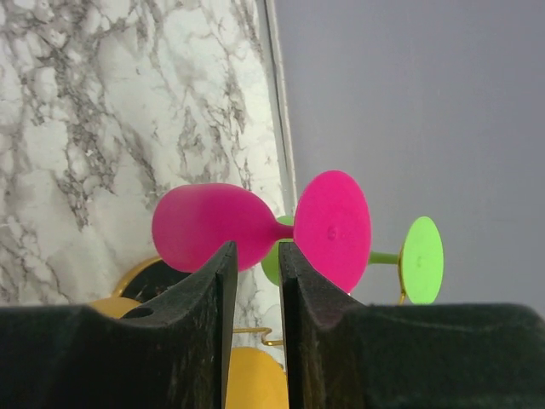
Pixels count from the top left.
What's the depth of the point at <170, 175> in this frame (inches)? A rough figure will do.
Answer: 18 inches
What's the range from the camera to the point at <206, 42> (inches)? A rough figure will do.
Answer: 20 inches
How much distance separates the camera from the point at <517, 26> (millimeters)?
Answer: 365 millimeters
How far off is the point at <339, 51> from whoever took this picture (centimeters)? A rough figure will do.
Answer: 53 centimeters
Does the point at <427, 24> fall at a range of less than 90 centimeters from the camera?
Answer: yes
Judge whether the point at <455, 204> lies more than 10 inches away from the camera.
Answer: yes
